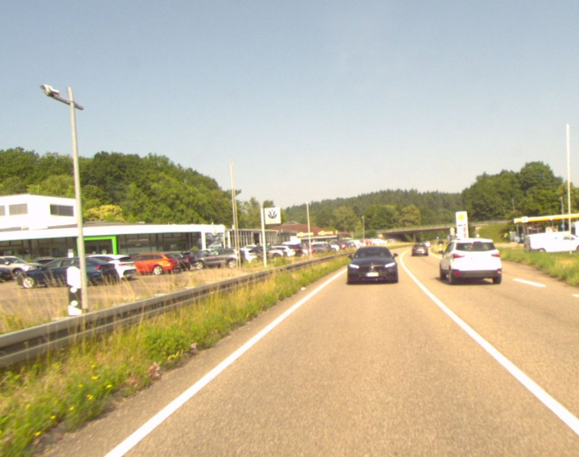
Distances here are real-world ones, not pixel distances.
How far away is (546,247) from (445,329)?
33823 millimetres

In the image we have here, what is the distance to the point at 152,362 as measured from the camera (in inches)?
249

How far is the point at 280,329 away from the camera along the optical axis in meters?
9.76

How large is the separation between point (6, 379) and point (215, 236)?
6640cm

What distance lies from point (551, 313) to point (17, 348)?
383 inches

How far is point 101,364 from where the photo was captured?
5555 mm

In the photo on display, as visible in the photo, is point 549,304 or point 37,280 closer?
point 549,304

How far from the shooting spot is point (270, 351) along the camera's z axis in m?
7.83

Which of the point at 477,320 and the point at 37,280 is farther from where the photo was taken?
the point at 37,280

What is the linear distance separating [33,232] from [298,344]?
58744 millimetres

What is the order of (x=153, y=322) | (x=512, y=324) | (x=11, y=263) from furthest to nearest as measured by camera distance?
(x=11, y=263) → (x=512, y=324) → (x=153, y=322)

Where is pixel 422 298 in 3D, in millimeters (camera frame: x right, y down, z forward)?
(4014, 2056, 13745)

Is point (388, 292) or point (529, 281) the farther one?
point (529, 281)

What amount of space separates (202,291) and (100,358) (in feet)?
14.4

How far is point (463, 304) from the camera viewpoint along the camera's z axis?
12.0 metres

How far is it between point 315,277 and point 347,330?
11.8 m

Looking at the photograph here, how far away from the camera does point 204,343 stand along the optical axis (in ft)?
25.8

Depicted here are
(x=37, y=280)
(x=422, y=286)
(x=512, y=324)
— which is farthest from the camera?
(x=37, y=280)

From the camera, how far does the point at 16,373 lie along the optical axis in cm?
495

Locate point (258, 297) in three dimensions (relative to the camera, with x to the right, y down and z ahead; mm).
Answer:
(-671, 1802, 12738)

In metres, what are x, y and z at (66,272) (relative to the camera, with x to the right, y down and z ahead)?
(-10.54, 2.21, 25.72)

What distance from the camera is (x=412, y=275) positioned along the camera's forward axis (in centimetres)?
2305

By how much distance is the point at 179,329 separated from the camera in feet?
25.4
